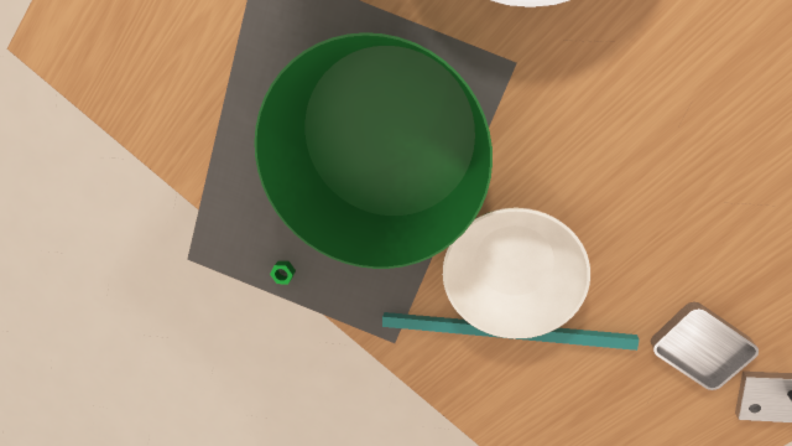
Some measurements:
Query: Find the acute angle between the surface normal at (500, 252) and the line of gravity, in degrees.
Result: 0
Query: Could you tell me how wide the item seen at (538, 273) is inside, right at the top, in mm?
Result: 114
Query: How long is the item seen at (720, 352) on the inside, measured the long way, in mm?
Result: 66
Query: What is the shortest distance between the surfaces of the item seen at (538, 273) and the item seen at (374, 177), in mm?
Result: 14
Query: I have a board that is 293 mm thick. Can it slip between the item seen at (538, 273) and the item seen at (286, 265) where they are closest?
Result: no
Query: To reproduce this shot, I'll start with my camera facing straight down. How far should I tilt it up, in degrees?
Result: 24
